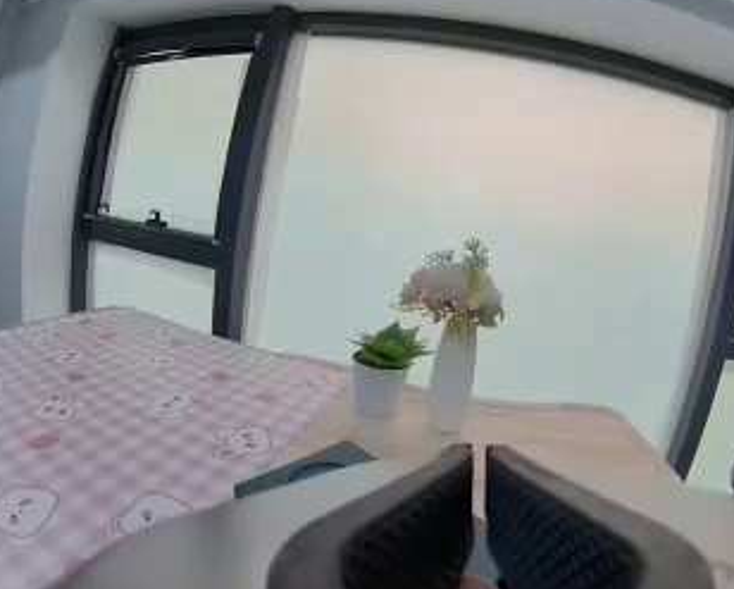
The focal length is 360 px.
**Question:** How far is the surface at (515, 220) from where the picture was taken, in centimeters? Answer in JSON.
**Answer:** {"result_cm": 104.7}

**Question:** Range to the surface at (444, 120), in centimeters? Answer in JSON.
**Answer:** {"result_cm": 107.8}

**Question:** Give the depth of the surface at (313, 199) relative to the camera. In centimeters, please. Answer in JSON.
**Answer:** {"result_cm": 127.0}

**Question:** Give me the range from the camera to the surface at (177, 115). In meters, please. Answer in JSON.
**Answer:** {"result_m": 1.418}

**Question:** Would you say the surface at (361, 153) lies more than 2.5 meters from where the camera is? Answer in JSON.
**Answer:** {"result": false}

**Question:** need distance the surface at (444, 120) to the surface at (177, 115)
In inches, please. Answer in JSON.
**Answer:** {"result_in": 44.1}

